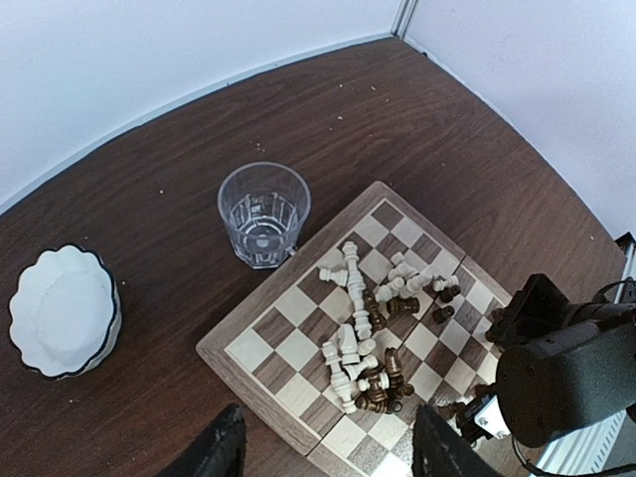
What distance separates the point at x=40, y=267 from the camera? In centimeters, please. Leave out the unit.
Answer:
27.0
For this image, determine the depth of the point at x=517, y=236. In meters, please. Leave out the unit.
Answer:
0.448
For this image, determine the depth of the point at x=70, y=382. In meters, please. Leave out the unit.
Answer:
0.261
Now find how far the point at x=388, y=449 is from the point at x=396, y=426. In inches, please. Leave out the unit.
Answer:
0.9
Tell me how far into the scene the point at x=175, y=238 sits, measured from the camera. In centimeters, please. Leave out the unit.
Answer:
35.4
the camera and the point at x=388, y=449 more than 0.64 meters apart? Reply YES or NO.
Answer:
NO
